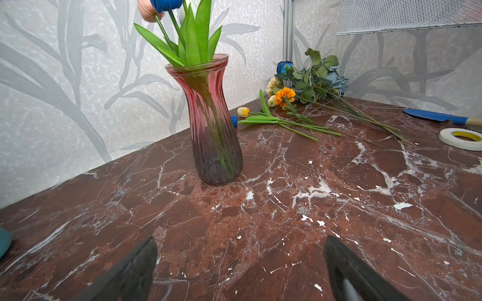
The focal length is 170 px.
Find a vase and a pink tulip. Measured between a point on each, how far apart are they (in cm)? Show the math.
Vase: pixel (216, 148), depth ~ 31.4 cm
Pink tulip: pixel (144, 10), depth ~ 24.1 cm
Difference across the image ~ 20.7 cm
Depth difference = 31.4 - 24.1 = 7.3 cm
Straight-line distance = sqrt(difference across the image**2 + depth difference**2) = sqrt(20.7**2 + 7.3**2) = 21.9 cm
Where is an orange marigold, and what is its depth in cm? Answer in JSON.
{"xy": [287, 92], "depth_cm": 59.6}
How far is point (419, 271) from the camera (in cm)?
20.0
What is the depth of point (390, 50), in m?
0.542
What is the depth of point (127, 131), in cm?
52.2
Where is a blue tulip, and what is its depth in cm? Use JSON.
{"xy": [283, 65], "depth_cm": 69.1}
